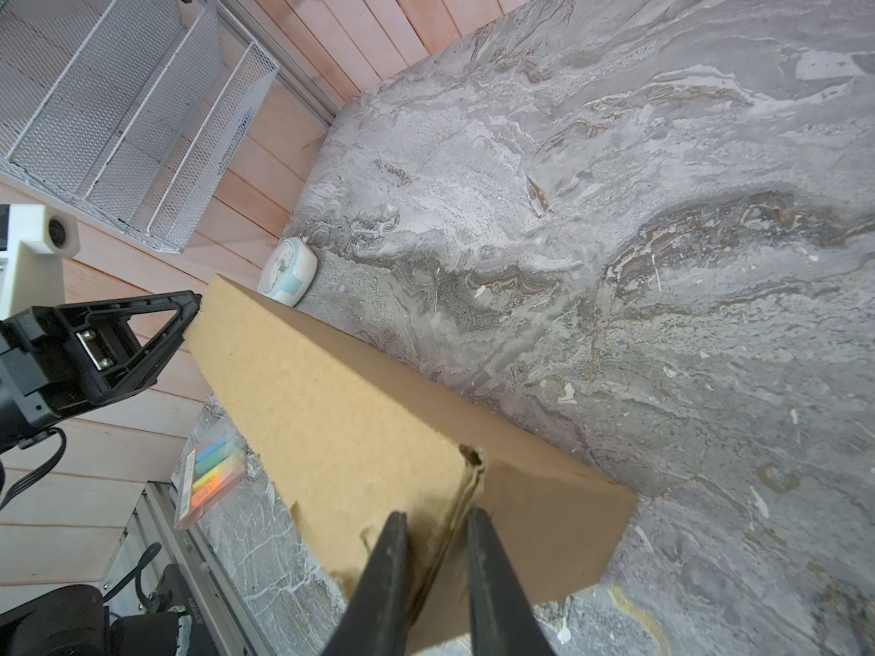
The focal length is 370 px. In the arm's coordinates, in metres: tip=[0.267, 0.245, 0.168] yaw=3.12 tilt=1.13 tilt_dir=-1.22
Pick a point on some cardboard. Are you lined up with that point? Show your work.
Cardboard: at (369, 443)
Going straight down, the gripper lands at: (432, 530)
Offset right in the image ≈ -0.024 m
Offset up in the image ≈ 0.023 m
Image right, in the arm's axes = (cos(yaw), sin(yaw)) = (cos(3.12), sin(3.12)) = (-1.000, 0.022)
Image up, in the arm's axes = (-sin(yaw), cos(yaw)) = (-0.022, -1.000)
Move = offset right × image right + offset up × image up = -0.024 × (-1.000, 0.022) + 0.023 × (-0.022, -1.000) = (0.023, -0.024) m
Target = tip + move = (0.267, 0.245) + (0.023, -0.024) = (0.290, 0.221) m
Distance to move = √(0.023² + (-0.024)²) = 0.033 m
Lined up (within 0.02 m)? 0.033 ≥ 0.02, so no
